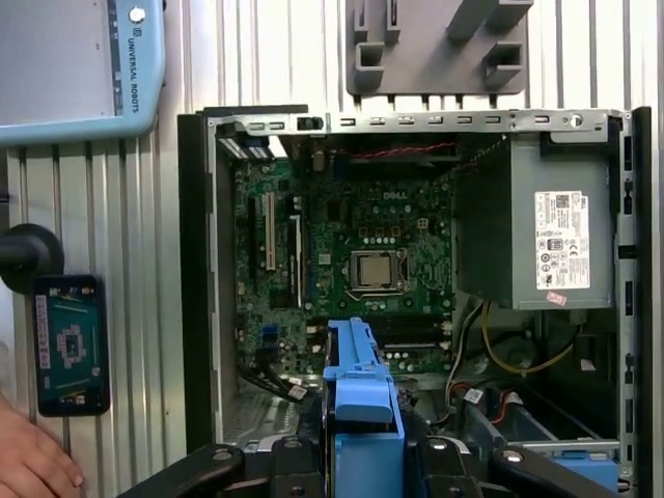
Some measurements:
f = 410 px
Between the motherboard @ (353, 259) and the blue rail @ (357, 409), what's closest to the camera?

the blue rail

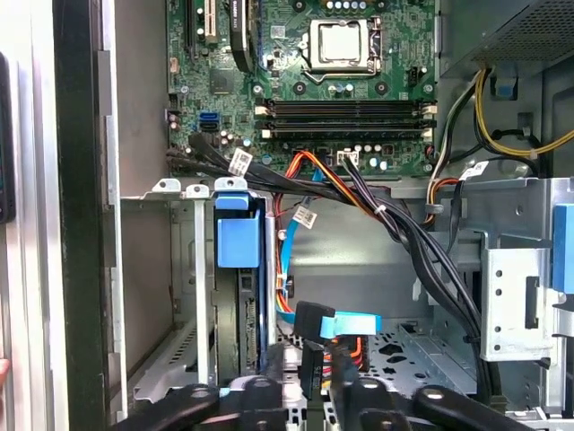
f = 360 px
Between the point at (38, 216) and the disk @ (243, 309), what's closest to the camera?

the disk @ (243, 309)

